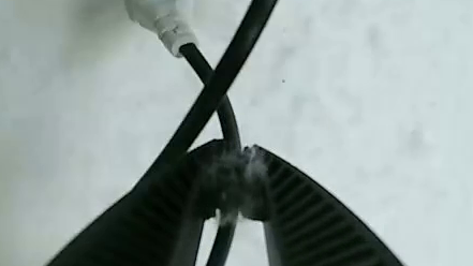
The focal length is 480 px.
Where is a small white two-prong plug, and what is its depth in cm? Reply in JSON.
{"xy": [160, 3], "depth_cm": 18.5}
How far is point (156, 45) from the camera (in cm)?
19.0
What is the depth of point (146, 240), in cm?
9.6
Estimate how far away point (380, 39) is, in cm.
20.0
